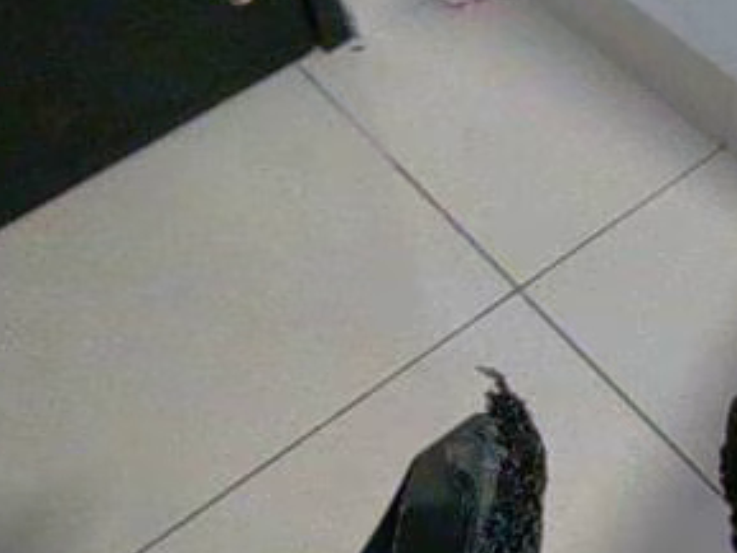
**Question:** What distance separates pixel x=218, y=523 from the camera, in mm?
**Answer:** 887 millimetres

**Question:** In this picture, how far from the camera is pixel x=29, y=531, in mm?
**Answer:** 924 millimetres

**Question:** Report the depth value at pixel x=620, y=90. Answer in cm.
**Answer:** 107.2 centimetres

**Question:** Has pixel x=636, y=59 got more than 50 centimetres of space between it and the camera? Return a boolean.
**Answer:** True

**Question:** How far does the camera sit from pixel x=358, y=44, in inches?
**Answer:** 46.6 inches

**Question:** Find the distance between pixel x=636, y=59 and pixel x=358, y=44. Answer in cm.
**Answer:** 31.9 centimetres

